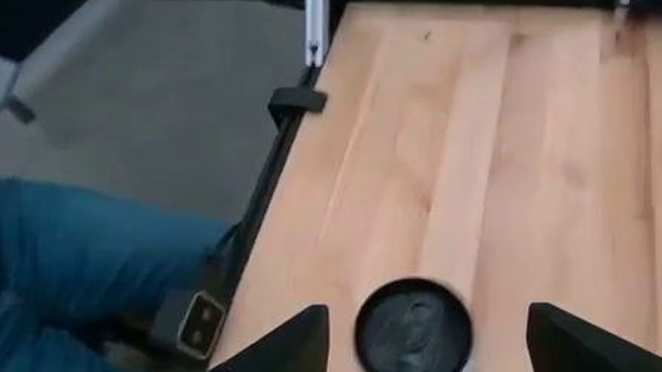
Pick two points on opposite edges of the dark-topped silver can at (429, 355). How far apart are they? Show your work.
Real size ~ 5.1 cm
Edges: (356, 355), (471, 355)
Size in the image = 471 - 356 = 115 px
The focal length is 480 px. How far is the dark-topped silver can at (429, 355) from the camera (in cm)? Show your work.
Depth = focal length * real size / size in the image = 480 * 5.1 / 115 = 21.3 cm
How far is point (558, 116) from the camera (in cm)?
45.9
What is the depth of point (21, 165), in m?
1.656
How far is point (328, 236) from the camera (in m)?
0.428
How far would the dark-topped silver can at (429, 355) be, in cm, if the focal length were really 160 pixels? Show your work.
Depth = focal length * real size / size in the image = 160 * 5.1 / 115 = 7.1 cm
